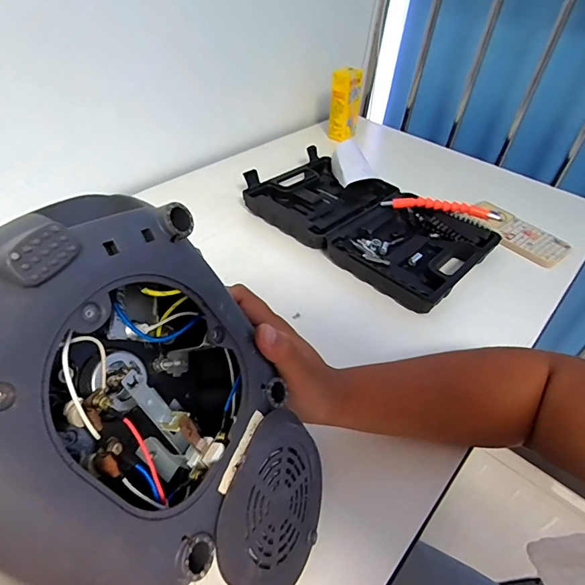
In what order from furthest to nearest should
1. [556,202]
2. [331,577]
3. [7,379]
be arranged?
1. [556,202]
2. [331,577]
3. [7,379]

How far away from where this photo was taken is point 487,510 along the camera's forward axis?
1.21m

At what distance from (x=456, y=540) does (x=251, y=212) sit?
114.9cm

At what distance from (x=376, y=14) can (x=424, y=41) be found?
129mm

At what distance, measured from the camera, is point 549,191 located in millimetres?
830

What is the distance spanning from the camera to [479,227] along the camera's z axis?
62.3cm

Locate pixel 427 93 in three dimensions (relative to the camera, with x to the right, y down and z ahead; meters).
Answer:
(0.346, -0.511, 1.060)

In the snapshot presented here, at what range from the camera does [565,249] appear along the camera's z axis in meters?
0.62

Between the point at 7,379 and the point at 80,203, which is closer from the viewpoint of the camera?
the point at 7,379

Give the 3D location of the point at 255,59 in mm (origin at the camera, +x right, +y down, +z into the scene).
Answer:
(-95, -605, 1071)

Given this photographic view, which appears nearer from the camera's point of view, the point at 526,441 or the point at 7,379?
the point at 7,379

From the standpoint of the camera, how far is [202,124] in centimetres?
126.4

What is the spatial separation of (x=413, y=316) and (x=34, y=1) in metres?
1.18

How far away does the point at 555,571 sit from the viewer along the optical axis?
0.26 meters

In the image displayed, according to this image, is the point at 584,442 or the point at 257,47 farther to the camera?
the point at 257,47

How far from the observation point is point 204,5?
103.9 cm

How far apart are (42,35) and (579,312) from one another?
59.42 inches

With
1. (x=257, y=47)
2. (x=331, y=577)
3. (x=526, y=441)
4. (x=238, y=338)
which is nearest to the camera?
(x=238, y=338)

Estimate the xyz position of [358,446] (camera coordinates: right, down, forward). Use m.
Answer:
(0.064, 0.149, 0.399)

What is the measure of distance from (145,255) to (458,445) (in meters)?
0.32

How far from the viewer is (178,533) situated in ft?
0.64

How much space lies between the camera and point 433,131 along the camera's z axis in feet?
3.81

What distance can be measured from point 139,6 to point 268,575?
1270mm
